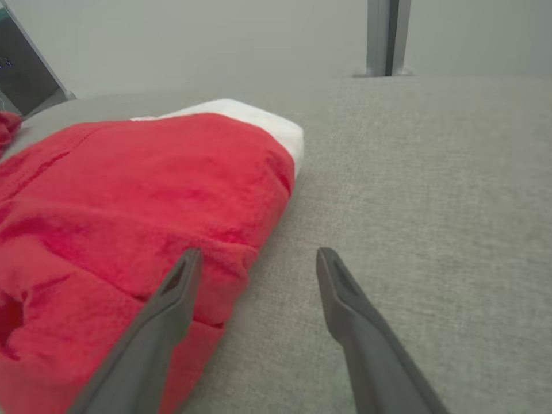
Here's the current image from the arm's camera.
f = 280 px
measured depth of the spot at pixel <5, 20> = 147.2 cm
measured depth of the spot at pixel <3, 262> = 9.1 cm
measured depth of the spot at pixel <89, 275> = 8.5 cm
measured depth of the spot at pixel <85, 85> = 88.7 cm
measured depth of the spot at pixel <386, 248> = 13.7 cm
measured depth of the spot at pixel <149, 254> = 9.4 cm
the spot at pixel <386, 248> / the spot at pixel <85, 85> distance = 108.2 cm
